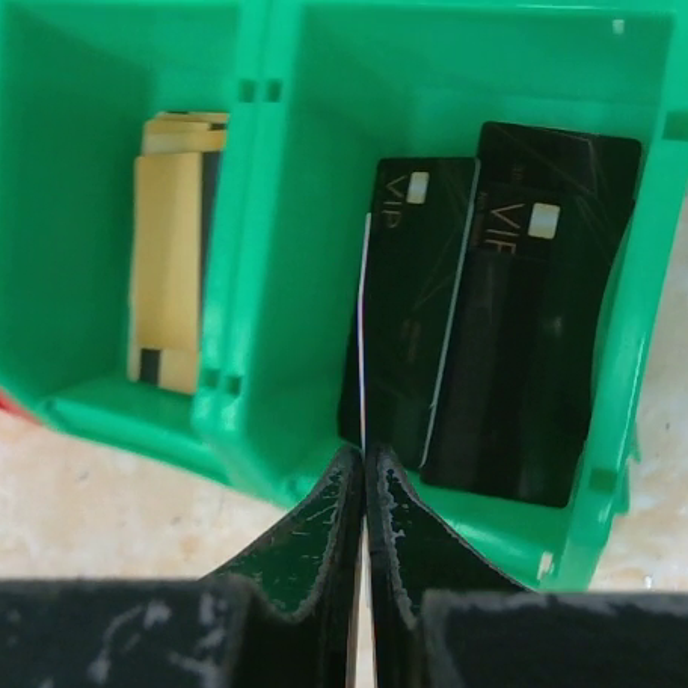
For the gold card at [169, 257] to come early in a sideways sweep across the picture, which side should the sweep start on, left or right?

left

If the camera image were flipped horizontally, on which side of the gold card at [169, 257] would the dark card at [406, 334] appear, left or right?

left

